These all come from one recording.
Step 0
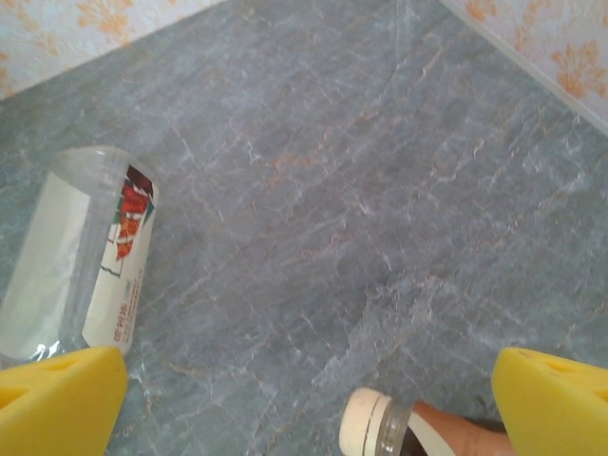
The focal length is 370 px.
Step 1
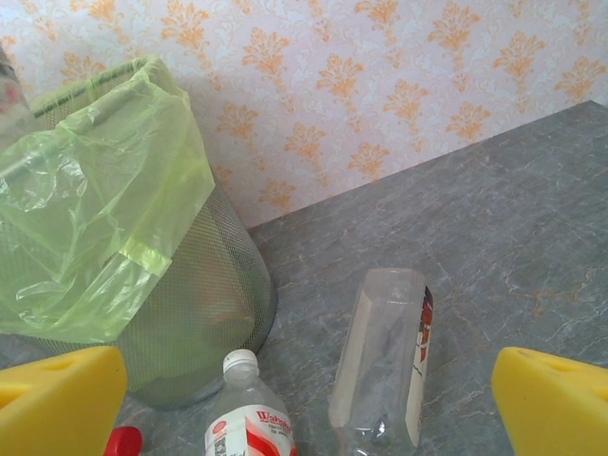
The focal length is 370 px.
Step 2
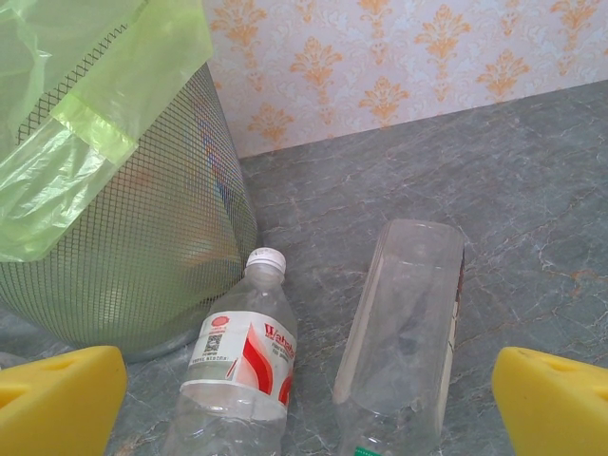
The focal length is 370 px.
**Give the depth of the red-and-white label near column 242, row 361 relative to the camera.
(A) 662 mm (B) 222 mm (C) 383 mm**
B

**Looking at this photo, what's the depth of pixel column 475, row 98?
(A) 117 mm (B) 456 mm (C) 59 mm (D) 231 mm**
B

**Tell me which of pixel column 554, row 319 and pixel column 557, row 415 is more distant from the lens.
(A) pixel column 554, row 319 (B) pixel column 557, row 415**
A

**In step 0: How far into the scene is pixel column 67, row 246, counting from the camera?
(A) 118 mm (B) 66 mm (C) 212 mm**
C

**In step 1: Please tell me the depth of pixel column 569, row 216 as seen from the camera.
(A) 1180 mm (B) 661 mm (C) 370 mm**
C

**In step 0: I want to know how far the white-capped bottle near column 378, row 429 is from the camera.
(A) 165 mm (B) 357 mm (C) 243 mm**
A

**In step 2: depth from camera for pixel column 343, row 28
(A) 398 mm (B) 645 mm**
A

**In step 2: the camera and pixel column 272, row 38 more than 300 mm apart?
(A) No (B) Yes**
B

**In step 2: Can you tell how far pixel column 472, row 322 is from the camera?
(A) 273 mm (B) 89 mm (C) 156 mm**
A

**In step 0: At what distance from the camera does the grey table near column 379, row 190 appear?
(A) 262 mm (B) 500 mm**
A

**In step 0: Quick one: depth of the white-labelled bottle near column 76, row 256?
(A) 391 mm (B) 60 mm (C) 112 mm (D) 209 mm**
D

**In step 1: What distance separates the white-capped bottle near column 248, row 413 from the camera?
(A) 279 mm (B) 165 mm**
A

